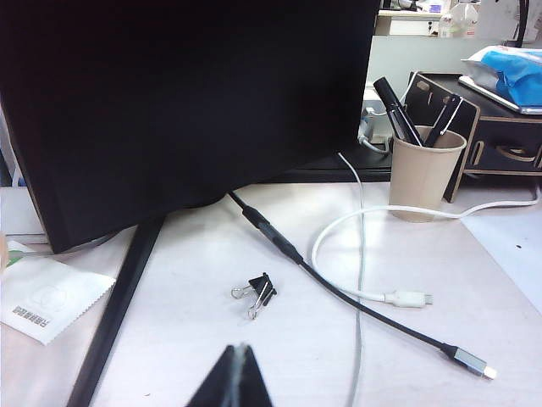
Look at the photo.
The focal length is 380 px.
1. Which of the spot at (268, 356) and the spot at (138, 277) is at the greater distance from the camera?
Looks like the spot at (138, 277).
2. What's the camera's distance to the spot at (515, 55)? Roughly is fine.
About 0.47 m.
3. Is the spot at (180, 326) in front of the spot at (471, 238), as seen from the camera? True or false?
True.
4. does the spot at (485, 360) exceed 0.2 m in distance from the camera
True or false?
True.
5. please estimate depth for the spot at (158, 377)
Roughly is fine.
It's about 0.26 m away.
